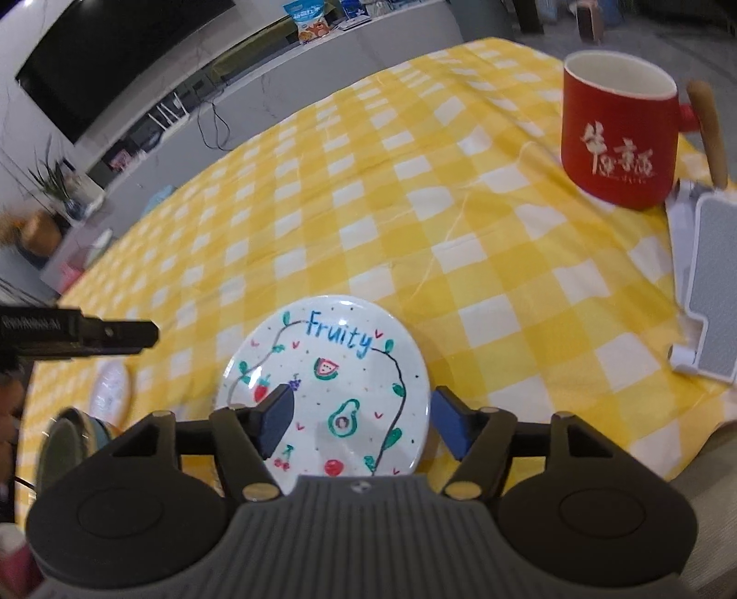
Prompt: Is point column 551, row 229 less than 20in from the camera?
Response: Yes

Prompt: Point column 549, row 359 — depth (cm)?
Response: 16.2cm

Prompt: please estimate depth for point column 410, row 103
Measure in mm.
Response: 340mm

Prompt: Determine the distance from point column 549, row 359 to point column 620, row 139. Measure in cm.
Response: 13.6cm

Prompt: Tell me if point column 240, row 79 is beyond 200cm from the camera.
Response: No

